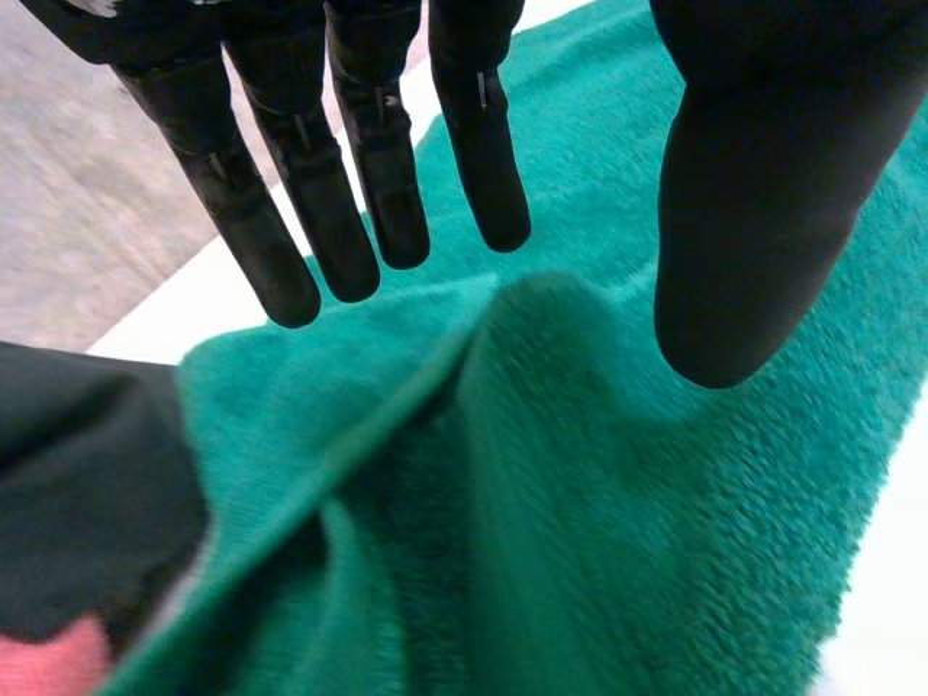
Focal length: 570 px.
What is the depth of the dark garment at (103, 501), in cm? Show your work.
Real size ~ 8.4 cm
Opposite edges: (103, 360), (103, 615)
Size in pixels = 615 - 360 = 255 px
Depth = focal length * real size / size in pixels = 570 * 8.4 / 255 = 18.8 cm
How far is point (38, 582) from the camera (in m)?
0.16
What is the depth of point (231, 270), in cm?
47.7
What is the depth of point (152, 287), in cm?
57.0
